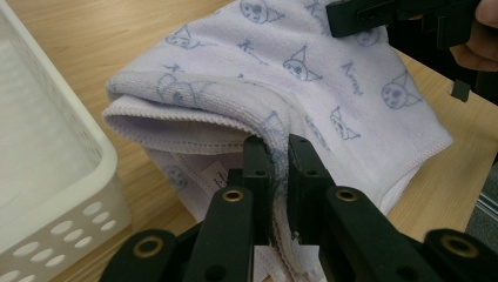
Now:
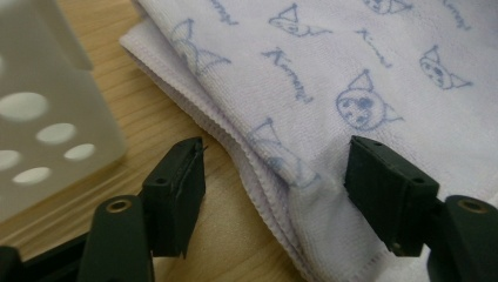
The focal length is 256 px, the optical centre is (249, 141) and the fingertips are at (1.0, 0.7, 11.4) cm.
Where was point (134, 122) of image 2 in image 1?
[134, 201]
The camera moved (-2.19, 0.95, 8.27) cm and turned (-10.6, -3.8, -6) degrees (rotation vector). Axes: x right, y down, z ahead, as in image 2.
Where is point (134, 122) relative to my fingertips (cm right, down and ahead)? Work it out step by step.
Same point in image 1: (134, 201)
Lens distortion: small
Without the rotation = (134, 201) rotated by (10.6, 3.8, 6) degrees = (153, 141)
Shift in x = 153 - 134 = 19 px
Pixels from centre = 153 - 249 = -96 px
Depth = (focal length * move right - pixels from centre * move ahead) / shift = (256 * (-2.19) - (-96) * 8.27) / 19 = (-560.64 - (-793.92)) / 19 = 233.28 / 19 = 12.3 cm
Right of the camera = (x - centre x) * depth / focal length = (134 - 249) * 12.3 / 256 = -5.5 cm
Down from the camera = (y - centre y) * depth / focal length = (122 - 141) * 12.3 / 256 = -0.9 cm
Offset = (right, down, depth) - fingertips = (-5.5, -0.9, 12.3) - (1.0, 0.7, 11.4) = (-6.5, -1.6, 0.9) cm
Between the fingers? no
